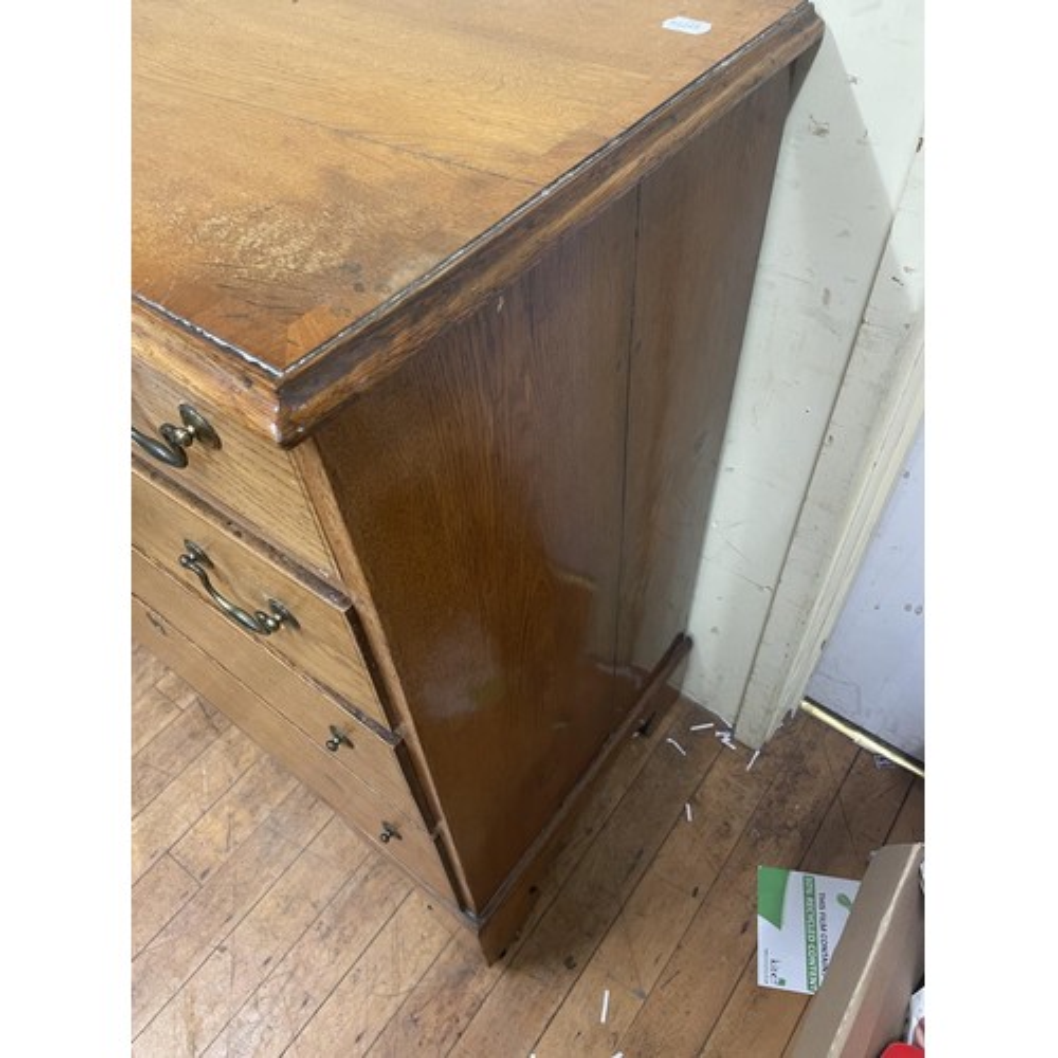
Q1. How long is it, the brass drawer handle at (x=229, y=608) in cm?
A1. 11.0 cm

